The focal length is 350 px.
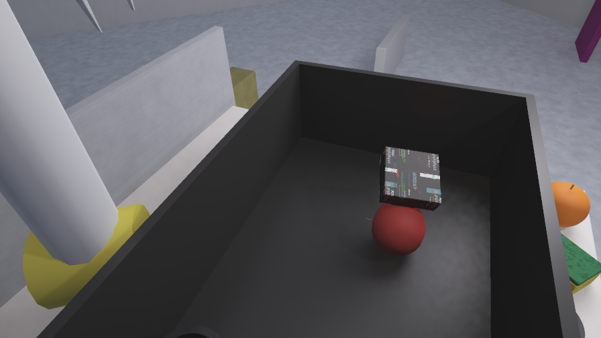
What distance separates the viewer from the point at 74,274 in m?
0.374

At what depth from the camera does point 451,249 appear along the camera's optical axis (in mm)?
532

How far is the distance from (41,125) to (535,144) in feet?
1.773

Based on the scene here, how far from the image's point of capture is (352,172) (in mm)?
670

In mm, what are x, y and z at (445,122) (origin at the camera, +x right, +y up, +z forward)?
(253, 81, 614)

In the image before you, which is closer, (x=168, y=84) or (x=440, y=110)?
(x=440, y=110)

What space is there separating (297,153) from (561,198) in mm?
446

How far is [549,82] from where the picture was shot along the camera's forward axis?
2170mm

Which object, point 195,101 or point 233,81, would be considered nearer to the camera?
point 195,101

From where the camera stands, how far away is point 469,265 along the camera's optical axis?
0.511 meters

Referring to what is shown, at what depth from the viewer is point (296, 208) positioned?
0.603 meters

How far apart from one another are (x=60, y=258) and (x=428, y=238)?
488 millimetres

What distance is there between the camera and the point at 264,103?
0.550 m

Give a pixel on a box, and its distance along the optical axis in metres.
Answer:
(410,179), 0.483 metres

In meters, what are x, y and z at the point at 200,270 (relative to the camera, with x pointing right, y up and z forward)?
(-0.137, -0.139, 0.479)

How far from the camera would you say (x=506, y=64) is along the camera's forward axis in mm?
2371

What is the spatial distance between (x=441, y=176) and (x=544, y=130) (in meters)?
1.528
